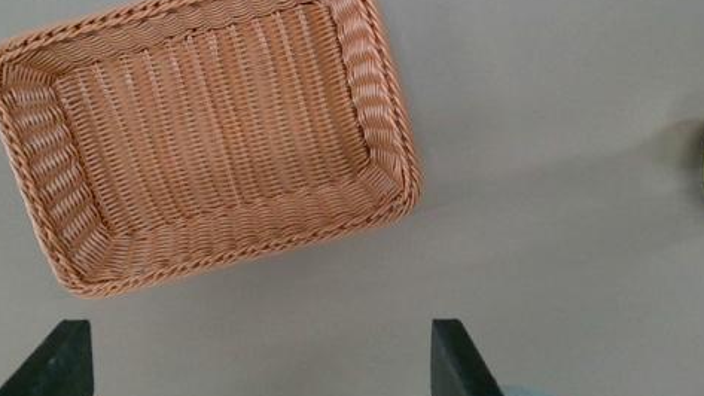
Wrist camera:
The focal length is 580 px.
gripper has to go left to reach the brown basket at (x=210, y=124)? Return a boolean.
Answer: True
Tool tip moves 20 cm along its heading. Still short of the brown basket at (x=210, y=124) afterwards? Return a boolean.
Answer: True
